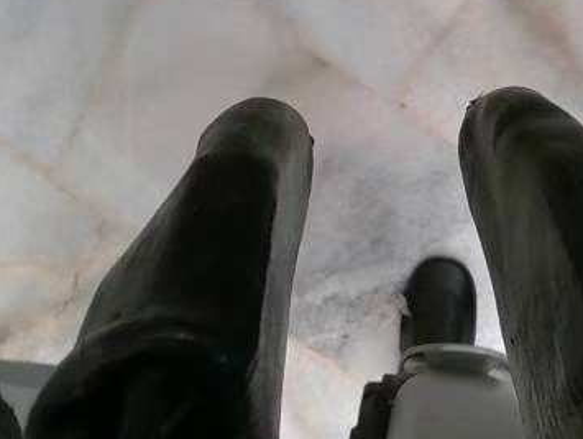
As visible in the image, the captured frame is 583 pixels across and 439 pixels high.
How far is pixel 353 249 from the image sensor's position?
25.94 inches

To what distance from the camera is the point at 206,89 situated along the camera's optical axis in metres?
0.67

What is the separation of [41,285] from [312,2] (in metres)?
0.40

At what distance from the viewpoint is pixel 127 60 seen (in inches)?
26.61

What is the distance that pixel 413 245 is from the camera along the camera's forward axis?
0.65 metres

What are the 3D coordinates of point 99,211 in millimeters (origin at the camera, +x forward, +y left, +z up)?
(691, 194, 10)

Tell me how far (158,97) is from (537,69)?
379mm

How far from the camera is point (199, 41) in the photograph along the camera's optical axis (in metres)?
0.67

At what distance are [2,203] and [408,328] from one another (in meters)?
0.43

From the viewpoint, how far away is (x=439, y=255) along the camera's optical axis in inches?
25.57

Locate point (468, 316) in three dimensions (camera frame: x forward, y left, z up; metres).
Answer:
(0.625, -0.168, -0.092)

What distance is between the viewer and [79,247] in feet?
2.28

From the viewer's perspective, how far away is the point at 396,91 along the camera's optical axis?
2.110 ft

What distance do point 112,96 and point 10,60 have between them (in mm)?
111

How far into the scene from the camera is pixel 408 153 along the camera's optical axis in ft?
2.12

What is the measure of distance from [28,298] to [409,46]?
46.1 cm

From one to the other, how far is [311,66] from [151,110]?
0.17 meters

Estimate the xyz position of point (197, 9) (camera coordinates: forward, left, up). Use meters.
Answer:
(0.663, 0.094, 0.211)
